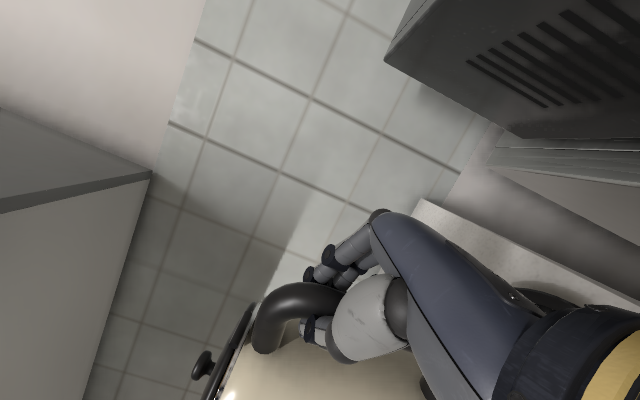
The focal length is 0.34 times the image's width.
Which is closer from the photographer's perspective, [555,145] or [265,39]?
[555,145]

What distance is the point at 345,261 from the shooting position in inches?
6.16

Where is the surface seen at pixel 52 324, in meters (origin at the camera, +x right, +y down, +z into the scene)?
(-0.419, 0.195, 0.371)

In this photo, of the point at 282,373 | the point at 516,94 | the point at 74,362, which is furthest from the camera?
the point at 74,362

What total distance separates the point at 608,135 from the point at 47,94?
82.3 cm

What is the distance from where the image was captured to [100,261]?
420 mm

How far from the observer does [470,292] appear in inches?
2.88

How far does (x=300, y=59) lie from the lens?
424mm

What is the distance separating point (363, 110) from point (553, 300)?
0.38m

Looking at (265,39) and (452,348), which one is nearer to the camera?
(452,348)

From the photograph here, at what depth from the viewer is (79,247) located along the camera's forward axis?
0.36 m

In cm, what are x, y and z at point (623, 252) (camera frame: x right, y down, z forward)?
(71.1, 12.3, 55.5)

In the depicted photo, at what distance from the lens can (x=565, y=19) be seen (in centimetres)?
15.9

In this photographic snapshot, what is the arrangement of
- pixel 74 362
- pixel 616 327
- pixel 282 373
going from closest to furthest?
pixel 616 327, pixel 282 373, pixel 74 362

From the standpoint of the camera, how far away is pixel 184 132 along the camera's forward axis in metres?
0.44

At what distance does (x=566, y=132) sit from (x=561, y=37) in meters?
0.18

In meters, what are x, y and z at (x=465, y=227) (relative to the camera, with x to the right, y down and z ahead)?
(0.215, 0.041, 0.350)

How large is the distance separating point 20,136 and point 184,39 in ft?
0.94

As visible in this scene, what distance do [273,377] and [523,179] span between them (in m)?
0.49

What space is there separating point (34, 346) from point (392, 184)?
0.64 m

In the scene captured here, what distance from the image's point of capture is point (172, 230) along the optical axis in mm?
488

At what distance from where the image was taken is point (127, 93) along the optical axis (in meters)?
0.42

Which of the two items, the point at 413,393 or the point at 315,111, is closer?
the point at 413,393
